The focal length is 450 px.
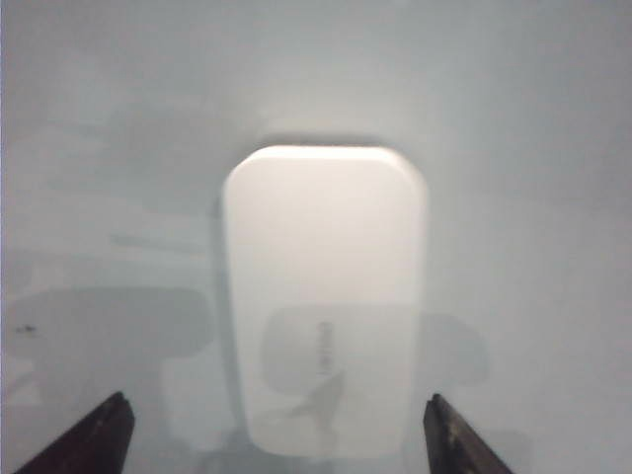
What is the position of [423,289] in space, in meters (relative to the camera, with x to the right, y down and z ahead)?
(0.041, 0.022, 0.183)

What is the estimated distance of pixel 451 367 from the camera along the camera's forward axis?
0.201 metres

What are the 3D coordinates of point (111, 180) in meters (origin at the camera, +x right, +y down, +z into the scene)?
(-0.077, -0.020, 0.164)

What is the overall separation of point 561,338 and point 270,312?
127mm

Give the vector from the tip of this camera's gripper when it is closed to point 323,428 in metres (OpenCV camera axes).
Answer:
(0.010, 0.048, 0.104)

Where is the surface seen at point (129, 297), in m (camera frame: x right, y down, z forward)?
(-0.079, 0.026, 0.187)

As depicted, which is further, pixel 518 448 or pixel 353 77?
pixel 518 448

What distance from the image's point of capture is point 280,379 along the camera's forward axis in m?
0.184

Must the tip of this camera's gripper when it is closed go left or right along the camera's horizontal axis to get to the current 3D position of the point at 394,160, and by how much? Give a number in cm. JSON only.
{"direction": "right", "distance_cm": 3.3}

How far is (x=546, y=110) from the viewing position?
0.153 metres

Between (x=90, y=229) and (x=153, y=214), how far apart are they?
0.085 ft

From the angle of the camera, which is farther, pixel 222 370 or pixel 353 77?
pixel 222 370

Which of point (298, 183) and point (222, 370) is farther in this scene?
point (222, 370)

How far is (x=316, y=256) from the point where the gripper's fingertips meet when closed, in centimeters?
6.8

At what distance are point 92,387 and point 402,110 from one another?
0.602ft

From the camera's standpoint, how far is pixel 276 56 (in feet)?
0.478

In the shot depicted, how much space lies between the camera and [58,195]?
167mm

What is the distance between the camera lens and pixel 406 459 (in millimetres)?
223

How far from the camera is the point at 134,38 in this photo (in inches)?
5.66

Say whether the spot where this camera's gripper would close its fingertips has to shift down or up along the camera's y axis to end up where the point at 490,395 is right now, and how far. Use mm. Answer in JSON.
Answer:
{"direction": "down", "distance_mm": 37}

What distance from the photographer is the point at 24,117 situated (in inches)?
6.08

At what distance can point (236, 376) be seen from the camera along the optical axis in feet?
0.674

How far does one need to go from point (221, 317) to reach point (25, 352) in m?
0.091

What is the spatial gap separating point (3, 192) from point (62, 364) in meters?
0.083

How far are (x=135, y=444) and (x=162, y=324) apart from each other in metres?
0.078
